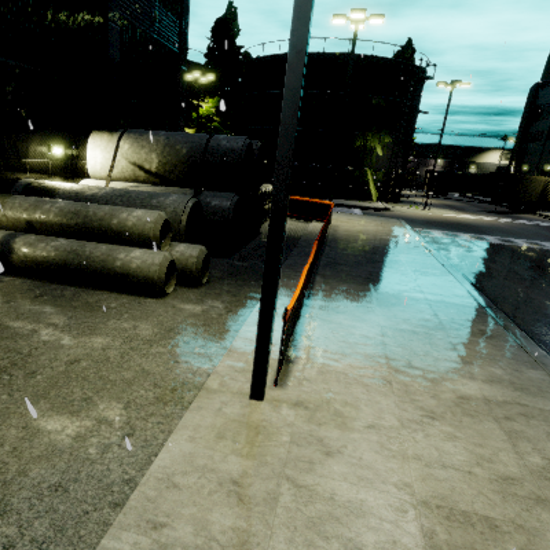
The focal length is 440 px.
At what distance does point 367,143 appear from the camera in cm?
4293

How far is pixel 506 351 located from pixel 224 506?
6595 millimetres

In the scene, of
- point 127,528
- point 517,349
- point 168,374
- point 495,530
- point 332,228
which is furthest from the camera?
point 332,228

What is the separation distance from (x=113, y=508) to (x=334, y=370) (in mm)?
3903

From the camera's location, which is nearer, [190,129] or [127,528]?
[127,528]

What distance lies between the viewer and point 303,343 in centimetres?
761

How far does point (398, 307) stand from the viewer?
10.4m

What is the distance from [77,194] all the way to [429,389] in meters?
10.4

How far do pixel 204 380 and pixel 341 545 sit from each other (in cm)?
315

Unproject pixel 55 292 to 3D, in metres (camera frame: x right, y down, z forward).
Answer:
(-4.80, 0.37, 9.05)

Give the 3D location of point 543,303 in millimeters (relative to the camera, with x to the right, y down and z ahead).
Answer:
(7370, 865, 13388)

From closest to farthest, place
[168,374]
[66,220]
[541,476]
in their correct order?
[541,476]
[168,374]
[66,220]

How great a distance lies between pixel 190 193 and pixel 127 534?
12206 millimetres

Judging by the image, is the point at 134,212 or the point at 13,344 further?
the point at 134,212

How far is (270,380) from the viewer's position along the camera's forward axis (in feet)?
20.1

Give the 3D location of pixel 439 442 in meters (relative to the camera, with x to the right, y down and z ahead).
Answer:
(1.85, 1.94, 5.20)

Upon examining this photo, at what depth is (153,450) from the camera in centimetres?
447

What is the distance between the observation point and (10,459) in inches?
156

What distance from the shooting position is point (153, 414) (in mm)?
5121

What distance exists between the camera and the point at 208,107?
42373 millimetres

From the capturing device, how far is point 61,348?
650cm

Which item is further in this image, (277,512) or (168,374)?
(168,374)

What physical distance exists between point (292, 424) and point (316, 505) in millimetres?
1278
